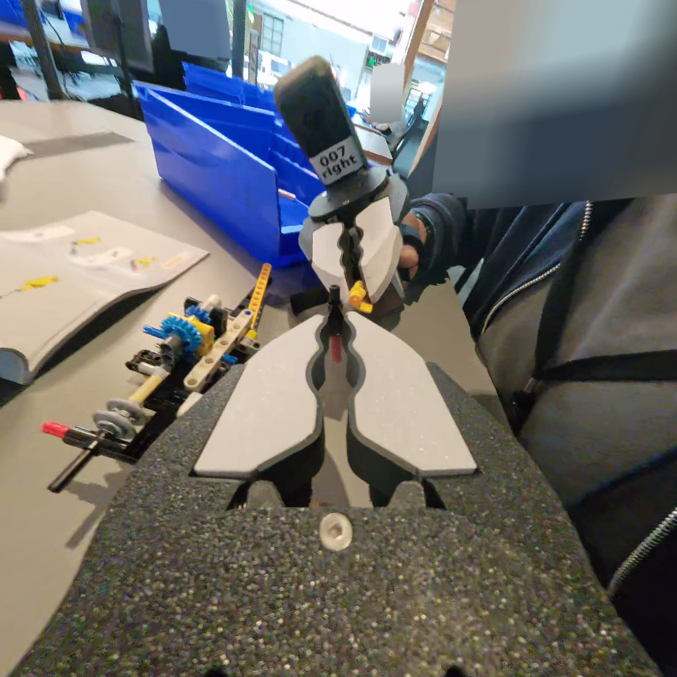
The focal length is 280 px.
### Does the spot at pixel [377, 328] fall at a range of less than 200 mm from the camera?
yes

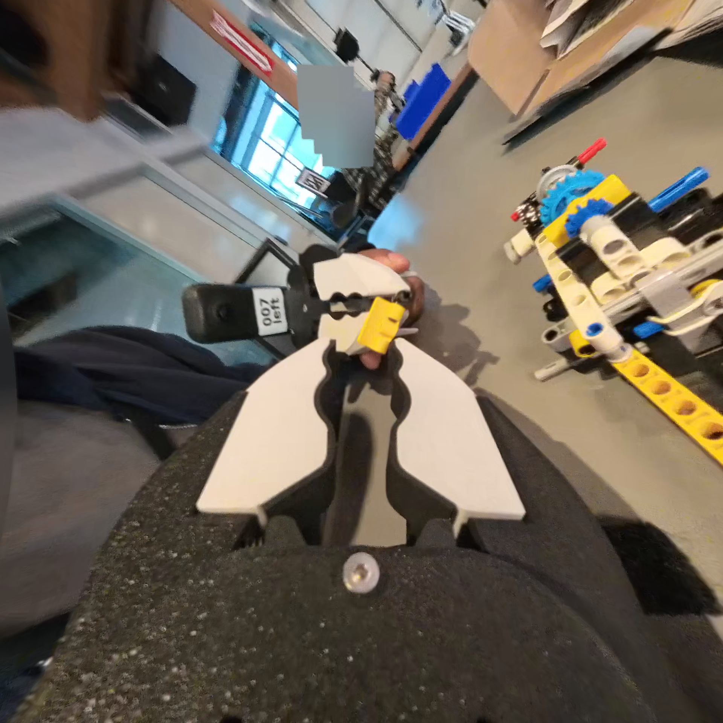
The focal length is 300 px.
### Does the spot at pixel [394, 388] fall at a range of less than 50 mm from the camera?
no

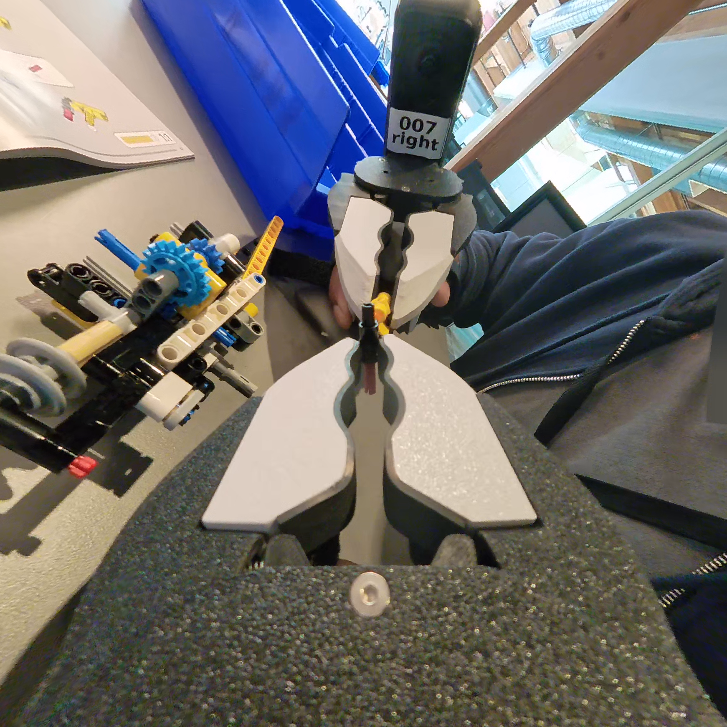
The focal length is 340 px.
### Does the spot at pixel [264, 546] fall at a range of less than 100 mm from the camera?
yes

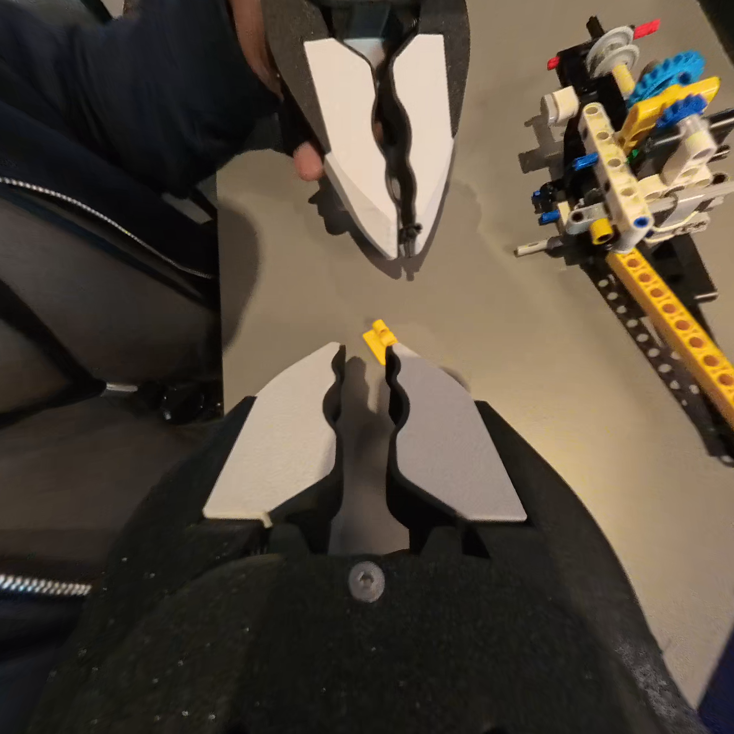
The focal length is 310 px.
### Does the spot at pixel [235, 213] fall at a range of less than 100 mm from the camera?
no

